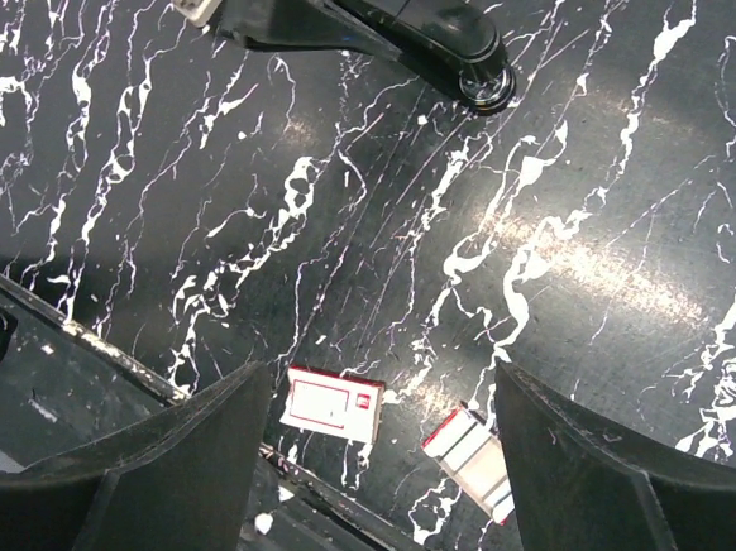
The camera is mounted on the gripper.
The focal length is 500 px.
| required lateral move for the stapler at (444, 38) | Right. |
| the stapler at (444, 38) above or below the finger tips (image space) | Above. |
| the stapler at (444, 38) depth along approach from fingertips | 209 mm. |
